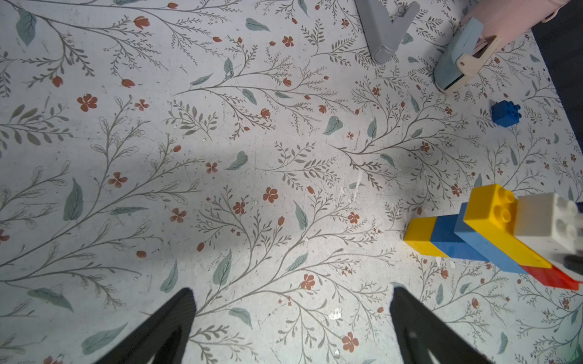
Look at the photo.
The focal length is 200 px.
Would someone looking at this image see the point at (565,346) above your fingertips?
No.
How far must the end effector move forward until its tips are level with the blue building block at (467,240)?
Looks like 3.2 in.
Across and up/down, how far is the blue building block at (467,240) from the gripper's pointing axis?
It's 6.3 in to the right and 1.6 in down.
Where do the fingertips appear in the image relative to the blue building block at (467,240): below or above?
The fingertips appear below the blue building block at (467,240) in the image.
